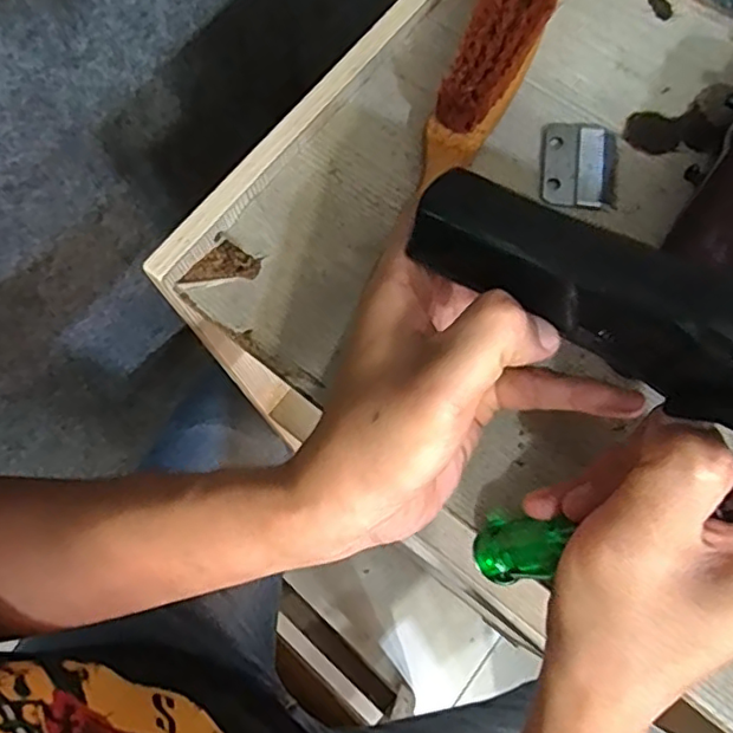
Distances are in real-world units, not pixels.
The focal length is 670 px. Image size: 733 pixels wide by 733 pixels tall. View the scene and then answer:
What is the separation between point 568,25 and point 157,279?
25.8 cm

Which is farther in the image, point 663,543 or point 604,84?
point 604,84

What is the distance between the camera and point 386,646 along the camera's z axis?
111.8 centimetres

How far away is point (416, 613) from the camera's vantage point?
3.695 feet

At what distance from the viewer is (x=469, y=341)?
21.4cm

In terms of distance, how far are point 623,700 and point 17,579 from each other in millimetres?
260

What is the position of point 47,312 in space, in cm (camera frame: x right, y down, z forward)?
(-30.7, -5.2, 64.5)

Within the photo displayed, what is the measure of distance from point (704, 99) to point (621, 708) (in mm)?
296

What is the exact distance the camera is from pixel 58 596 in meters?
0.308

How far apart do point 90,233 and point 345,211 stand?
37.9cm

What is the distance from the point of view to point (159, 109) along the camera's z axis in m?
0.609

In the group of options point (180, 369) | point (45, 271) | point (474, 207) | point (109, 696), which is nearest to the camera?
point (474, 207)

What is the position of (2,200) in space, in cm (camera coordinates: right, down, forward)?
(-28.3, -12.9, 52.1)

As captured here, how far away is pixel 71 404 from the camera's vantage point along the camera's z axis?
30.10 inches

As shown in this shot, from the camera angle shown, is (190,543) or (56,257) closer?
(190,543)

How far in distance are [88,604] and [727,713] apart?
0.279 meters

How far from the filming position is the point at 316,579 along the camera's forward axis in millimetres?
1137

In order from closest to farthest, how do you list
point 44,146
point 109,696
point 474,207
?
point 474,207 < point 109,696 < point 44,146

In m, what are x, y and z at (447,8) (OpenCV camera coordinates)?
(0.045, -0.199, 0.373)

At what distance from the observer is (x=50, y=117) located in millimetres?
510

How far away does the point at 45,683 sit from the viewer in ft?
1.023

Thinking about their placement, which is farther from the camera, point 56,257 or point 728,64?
point 56,257

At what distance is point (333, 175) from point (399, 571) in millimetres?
917
